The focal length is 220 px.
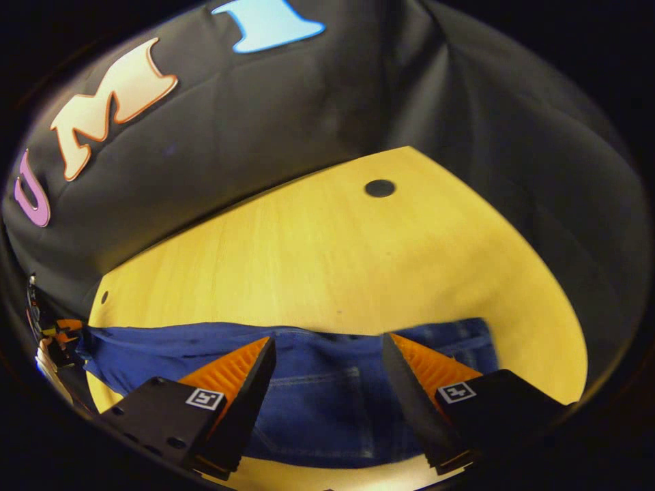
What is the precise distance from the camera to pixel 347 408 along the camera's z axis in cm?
14.7

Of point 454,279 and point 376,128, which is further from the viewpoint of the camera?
point 376,128

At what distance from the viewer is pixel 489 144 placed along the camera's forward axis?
0.446 meters

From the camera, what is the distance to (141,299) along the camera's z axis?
0.332 m

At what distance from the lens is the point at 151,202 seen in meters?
0.380

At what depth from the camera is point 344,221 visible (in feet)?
1.122

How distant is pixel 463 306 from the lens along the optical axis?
0.199m

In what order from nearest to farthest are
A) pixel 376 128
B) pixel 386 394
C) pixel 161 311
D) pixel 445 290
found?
1. pixel 386 394
2. pixel 445 290
3. pixel 161 311
4. pixel 376 128

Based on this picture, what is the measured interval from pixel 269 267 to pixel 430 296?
0.222 metres

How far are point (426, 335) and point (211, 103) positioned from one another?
520 millimetres

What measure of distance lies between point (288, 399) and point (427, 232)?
0.940ft

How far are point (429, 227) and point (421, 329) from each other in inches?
6.46

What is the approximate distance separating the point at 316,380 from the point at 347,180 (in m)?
0.391

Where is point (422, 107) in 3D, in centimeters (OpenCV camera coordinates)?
(24.5, -40.6, 41.9)

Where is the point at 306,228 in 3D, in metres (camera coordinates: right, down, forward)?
(-0.034, -0.031, 0.352)

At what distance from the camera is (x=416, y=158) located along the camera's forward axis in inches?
16.94

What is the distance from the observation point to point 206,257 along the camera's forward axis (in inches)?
14.52

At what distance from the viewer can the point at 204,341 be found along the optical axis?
227 mm

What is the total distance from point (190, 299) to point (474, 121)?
0.852 metres

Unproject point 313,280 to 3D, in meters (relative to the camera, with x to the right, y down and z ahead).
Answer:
(-0.018, 0.051, 0.277)

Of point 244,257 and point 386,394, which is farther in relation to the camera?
point 244,257

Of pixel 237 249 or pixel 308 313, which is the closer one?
pixel 308 313

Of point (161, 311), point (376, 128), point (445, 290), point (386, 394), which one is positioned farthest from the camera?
point (376, 128)
